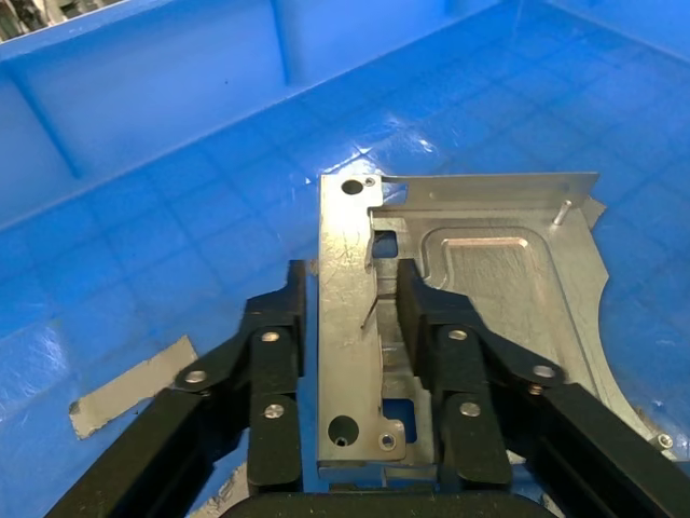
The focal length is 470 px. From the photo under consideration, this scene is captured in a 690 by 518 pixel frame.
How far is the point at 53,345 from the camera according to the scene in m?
0.260

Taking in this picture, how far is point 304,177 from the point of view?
0.338 m

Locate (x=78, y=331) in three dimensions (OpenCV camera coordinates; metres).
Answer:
(-0.157, 0.043, 0.266)

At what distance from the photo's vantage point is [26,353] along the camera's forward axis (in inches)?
10.12

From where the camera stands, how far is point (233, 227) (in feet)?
1.020

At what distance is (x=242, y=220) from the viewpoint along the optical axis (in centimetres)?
31.4

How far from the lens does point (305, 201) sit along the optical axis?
1.060ft

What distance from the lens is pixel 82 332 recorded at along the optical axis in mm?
265

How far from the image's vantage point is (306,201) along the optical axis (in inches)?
12.72

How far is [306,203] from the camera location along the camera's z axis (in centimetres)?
32.2
